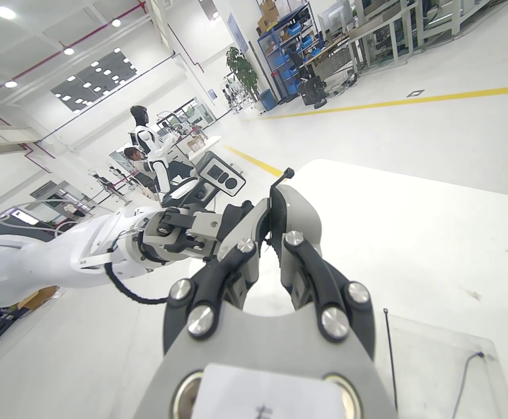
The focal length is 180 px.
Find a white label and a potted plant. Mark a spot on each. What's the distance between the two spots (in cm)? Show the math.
White label: pixel (230, 392), depth ≈ 4.3 cm
Potted plant: pixel (237, 61), depth ≈ 475.4 cm
Gap in the image plane ≈ 377.3 cm
Depth gap = 475.4 − 4.3 = 471.1 cm
Total distance = √(gap in the image plane² + depth gap²) = √(377.3² + 471.1²) = 603.6 cm
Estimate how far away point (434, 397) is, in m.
0.180
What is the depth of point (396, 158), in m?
1.435
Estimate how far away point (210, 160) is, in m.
0.235
